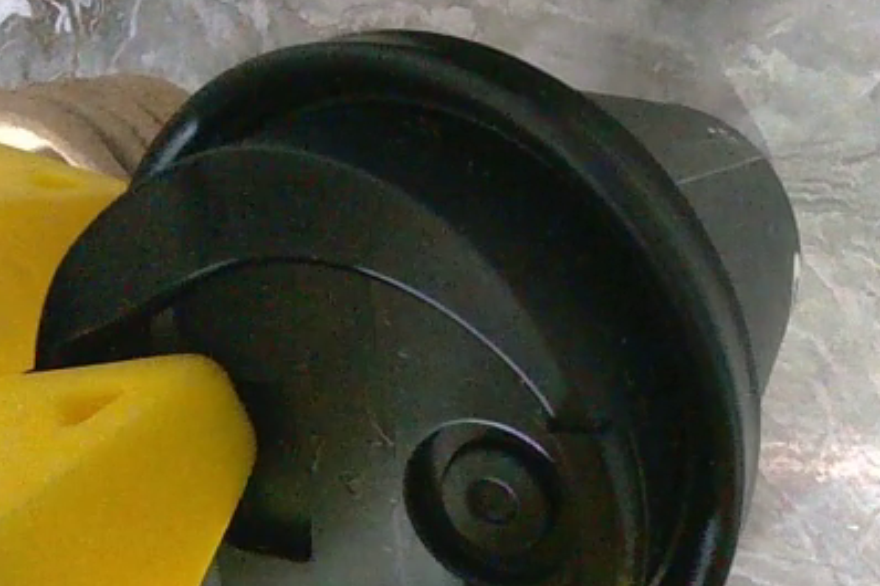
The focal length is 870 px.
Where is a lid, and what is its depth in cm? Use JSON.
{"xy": [447, 427], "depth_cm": 8.3}
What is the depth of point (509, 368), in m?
0.077
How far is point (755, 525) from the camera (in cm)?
21.1
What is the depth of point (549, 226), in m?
0.081
